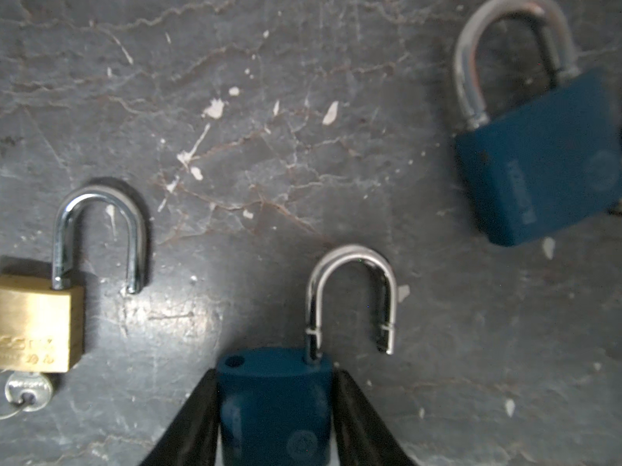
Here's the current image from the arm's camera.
Depth reading at the brass padlock near (x=18, y=322) in millimetres?
Answer:
73 millimeters
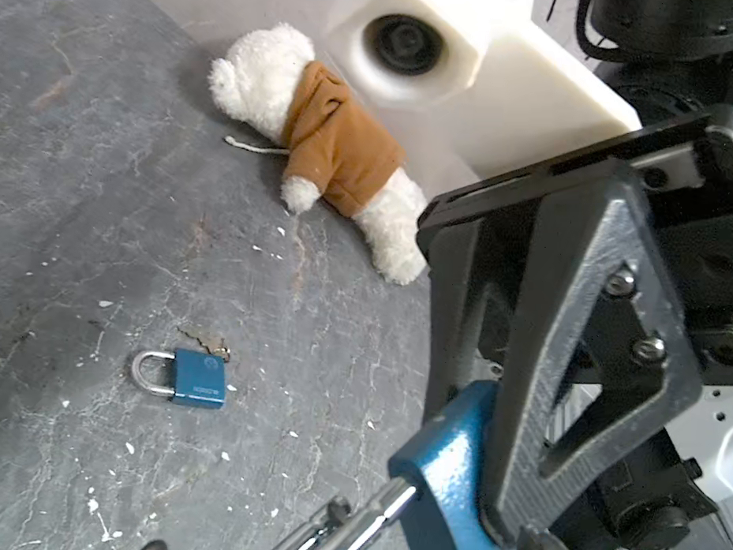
Depth reading at the spot at (x=657, y=496) in millimetres?
Answer:
407 millimeters
